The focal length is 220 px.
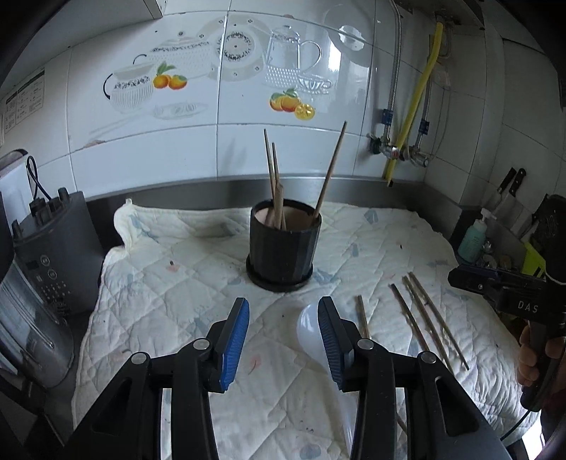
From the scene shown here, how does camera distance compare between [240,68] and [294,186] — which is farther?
[294,186]

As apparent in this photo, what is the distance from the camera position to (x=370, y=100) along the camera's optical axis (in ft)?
1.340

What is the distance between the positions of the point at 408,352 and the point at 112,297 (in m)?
0.467

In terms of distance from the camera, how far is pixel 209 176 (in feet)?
1.343

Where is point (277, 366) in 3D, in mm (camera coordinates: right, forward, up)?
(-7, 235, -145)

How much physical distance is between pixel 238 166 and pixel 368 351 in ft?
1.383

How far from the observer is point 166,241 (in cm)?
39.8

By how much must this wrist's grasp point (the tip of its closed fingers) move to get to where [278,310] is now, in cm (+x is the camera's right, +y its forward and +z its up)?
(-0.8, 17.5, -5.8)

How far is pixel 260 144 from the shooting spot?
1.334 feet

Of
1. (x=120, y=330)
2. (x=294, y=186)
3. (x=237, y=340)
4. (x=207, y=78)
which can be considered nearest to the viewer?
(x=237, y=340)

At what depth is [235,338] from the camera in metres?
0.090

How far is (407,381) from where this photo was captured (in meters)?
0.062

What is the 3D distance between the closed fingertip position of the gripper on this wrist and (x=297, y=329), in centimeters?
15.5

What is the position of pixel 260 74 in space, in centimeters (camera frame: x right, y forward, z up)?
(-4.4, 31.6, 32.5)

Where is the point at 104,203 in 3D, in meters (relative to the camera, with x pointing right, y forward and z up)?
(-0.357, 0.317, 0.086)

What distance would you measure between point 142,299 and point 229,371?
0.942ft

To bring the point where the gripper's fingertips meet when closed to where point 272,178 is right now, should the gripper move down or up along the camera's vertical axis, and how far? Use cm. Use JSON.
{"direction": "up", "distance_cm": 14.5}

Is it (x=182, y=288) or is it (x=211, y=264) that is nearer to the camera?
(x=182, y=288)

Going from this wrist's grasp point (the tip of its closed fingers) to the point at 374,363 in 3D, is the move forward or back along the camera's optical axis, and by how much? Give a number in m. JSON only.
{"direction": "back", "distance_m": 0.065}

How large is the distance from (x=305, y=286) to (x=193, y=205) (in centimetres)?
26.6

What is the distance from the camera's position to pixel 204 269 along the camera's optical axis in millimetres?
356

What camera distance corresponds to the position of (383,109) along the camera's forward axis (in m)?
0.430

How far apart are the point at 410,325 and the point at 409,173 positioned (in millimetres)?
501

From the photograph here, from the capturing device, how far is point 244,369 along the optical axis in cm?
22.5

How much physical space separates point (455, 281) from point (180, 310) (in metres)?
0.344

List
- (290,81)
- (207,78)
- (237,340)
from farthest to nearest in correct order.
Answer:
(290,81) > (207,78) > (237,340)

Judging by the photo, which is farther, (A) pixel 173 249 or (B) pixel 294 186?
(B) pixel 294 186
